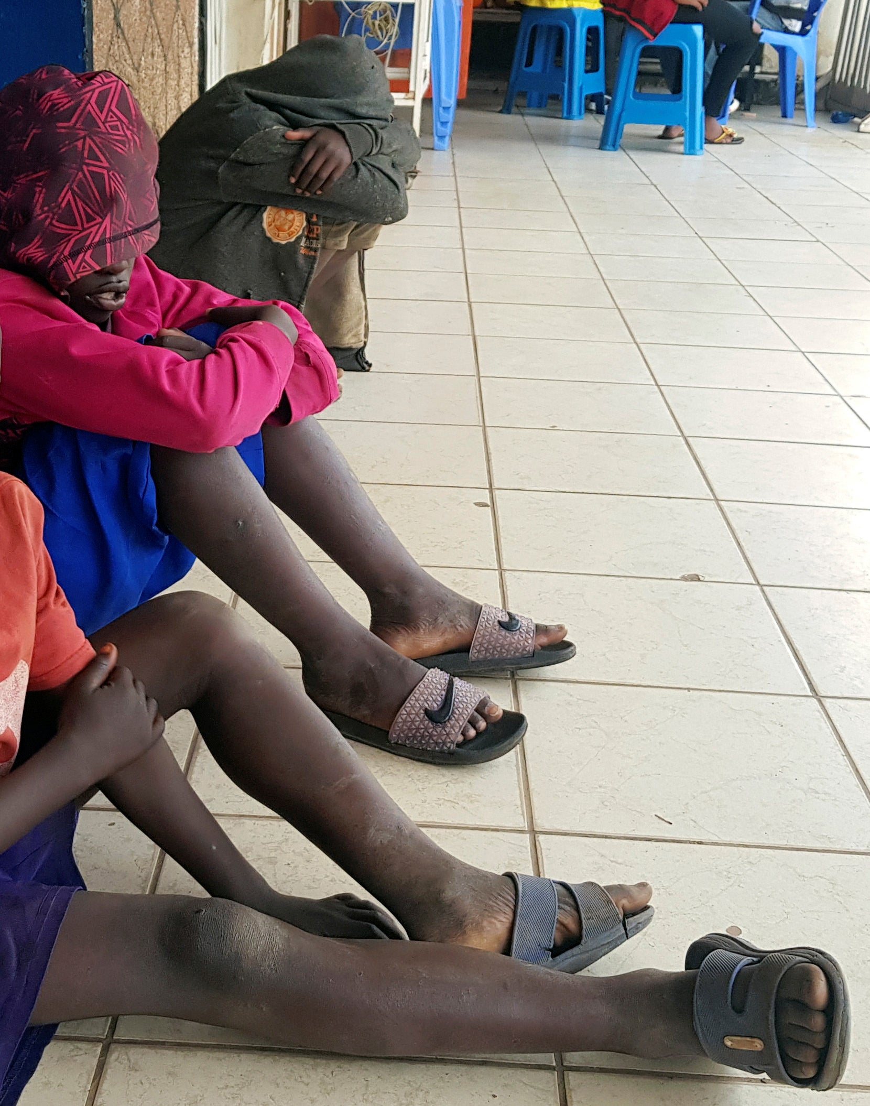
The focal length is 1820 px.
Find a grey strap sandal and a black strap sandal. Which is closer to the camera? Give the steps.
Grey strap sandal: at (437, 726), depth ≈ 197.5 cm
Black strap sandal: at (759, 1011), depth ≈ 156.6 cm
Comparison: 156.6 < 197.5
Closer to the camera: black strap sandal
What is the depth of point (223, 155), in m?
2.642
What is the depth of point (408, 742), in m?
1.989
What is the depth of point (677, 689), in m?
2.173
